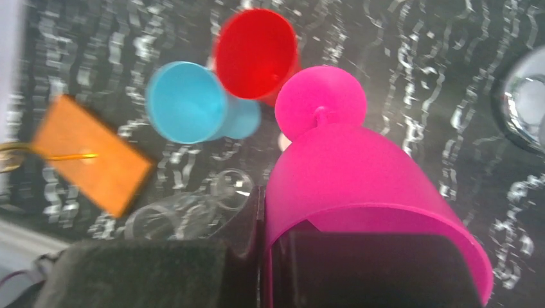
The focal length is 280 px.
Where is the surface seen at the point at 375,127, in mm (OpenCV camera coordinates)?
(148, -43, 403)

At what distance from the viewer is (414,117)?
0.391 meters

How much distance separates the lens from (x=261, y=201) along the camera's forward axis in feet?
0.383

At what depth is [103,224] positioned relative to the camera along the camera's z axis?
0.506m

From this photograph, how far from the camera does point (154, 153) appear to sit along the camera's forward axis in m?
0.474

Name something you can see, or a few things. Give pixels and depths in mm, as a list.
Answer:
- pink bowl [360,185]: 85 mm

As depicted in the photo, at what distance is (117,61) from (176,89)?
0.809ft

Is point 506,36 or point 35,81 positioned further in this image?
point 35,81

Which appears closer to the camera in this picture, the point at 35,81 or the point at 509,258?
the point at 509,258

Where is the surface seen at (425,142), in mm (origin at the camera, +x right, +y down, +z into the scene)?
(216, -20, 391)

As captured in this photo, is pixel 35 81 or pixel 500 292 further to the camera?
pixel 35 81

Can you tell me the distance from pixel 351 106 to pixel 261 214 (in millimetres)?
154

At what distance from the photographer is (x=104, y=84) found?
48.2 cm

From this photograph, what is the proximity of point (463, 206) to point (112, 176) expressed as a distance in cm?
54.6

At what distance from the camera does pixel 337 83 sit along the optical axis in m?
0.218

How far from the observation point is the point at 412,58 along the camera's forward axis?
386 mm

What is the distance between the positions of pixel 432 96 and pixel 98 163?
537 millimetres

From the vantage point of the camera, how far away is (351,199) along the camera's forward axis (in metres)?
0.080
